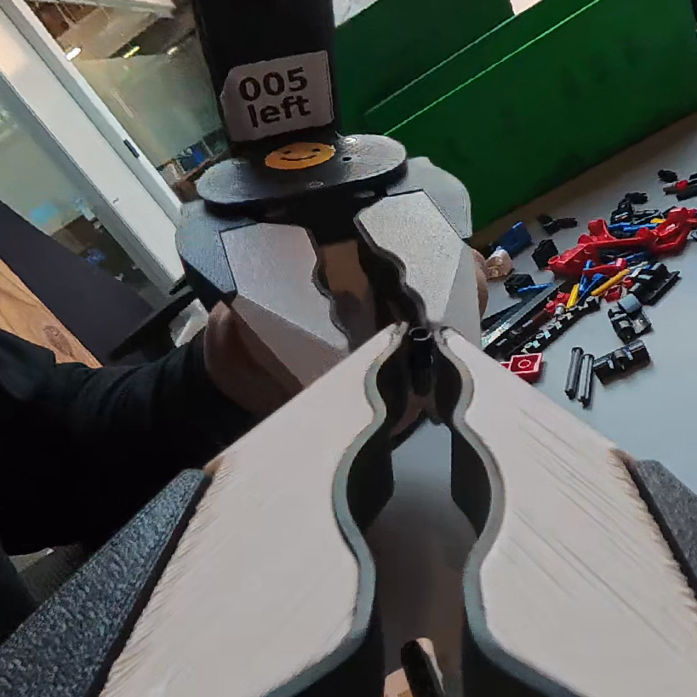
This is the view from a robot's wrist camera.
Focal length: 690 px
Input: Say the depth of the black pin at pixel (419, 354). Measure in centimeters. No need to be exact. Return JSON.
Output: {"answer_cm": 14}
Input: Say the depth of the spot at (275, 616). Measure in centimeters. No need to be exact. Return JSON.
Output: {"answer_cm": 7}
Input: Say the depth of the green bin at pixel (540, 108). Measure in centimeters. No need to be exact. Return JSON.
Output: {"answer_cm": 50}
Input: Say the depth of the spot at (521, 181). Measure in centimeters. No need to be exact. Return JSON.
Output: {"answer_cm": 53}
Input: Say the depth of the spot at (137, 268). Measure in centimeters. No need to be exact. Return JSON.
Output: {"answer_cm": 490}
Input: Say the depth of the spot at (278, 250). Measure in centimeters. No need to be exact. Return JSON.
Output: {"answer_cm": 21}
